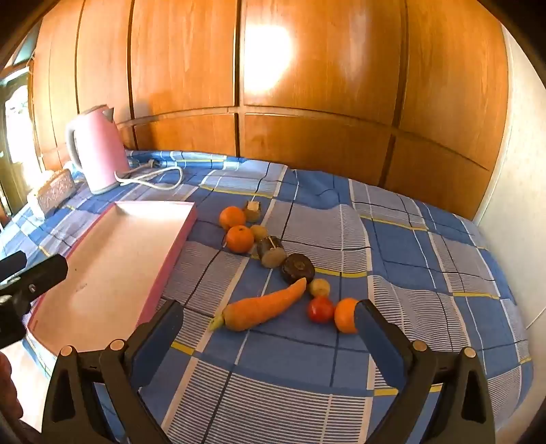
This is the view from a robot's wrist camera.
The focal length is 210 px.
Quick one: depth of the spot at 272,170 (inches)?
18 inches
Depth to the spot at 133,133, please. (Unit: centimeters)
53 centimeters
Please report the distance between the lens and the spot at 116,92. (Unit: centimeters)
44 centimeters
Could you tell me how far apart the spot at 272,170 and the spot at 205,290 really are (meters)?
0.33 meters
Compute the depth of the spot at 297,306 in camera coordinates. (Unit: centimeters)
23 centimeters
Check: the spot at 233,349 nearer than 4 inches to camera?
no
